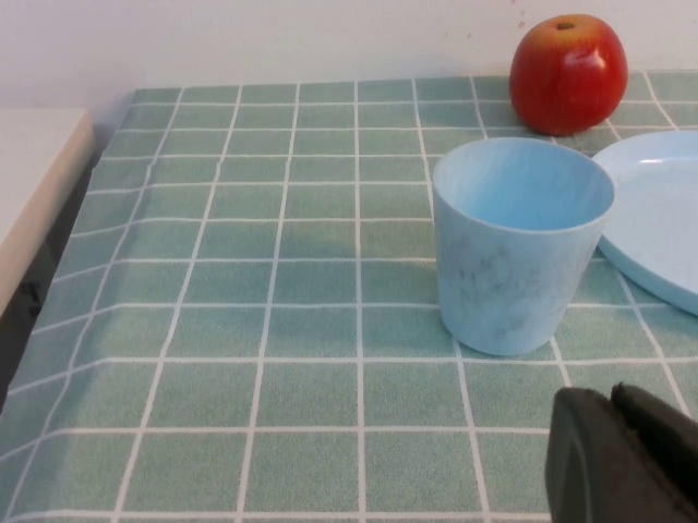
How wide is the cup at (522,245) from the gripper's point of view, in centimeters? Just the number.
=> 7.0
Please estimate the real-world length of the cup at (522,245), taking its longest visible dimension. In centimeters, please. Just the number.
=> 10.7
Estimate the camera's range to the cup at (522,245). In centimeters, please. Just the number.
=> 27.6
